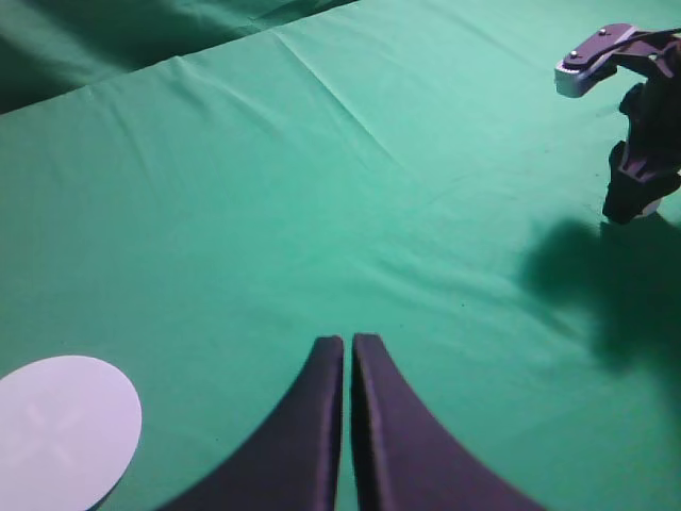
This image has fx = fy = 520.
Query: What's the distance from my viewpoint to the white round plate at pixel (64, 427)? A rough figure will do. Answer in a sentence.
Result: The white round plate at pixel (64, 427) lies at roughly 362 millimeters from the camera.
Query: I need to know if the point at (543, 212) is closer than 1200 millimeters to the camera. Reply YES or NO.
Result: YES
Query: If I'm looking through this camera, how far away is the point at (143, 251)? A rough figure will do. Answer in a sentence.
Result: Along the camera's viewing axis, the point at (143, 251) is 467 millimeters out.
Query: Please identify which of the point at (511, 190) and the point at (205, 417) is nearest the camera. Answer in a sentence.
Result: Out of the point at (511, 190) and the point at (205, 417), closest to the camera is the point at (205, 417).
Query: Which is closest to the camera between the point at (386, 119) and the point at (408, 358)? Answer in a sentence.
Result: Of the two, the point at (386, 119) and the point at (408, 358), the one nearest the camera is the point at (408, 358).
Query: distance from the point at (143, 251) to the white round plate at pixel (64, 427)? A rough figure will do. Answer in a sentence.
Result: The direct distance between the point at (143, 251) and the white round plate at pixel (64, 427) works out to 158 millimeters.
